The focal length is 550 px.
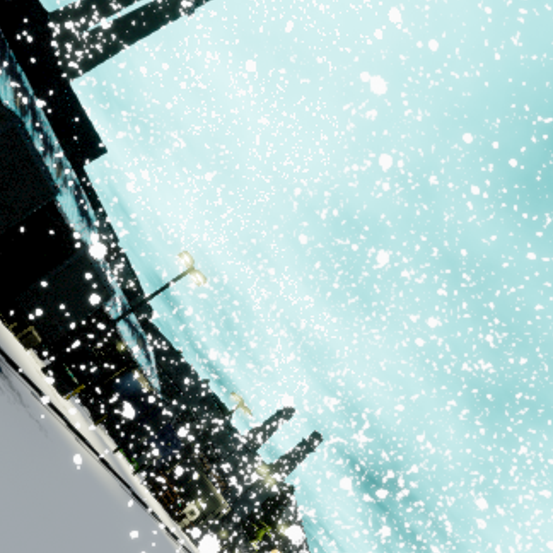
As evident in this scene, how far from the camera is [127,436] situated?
51.1 m

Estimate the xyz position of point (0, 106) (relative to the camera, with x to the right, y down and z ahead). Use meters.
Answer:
(-7.34, -4.46, 13.91)

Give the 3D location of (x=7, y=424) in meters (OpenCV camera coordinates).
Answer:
(-6.88, 3.76, 13.16)

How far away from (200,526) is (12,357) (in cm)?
3925

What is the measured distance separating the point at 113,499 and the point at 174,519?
29.5 meters

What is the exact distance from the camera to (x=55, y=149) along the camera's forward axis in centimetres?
2950

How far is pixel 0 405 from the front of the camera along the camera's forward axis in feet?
45.5

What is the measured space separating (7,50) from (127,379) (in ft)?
120

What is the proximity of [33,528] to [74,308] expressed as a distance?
31.7ft

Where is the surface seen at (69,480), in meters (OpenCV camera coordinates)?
(-6.35, 6.20, 15.83)

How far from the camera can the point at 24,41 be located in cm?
2695

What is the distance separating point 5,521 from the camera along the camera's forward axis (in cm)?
839

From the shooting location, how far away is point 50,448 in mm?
16504

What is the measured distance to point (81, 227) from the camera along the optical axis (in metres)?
29.5

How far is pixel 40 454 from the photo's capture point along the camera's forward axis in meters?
14.4

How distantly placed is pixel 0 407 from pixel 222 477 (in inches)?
2311

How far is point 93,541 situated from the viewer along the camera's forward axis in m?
13.3

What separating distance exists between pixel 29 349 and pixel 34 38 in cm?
1656
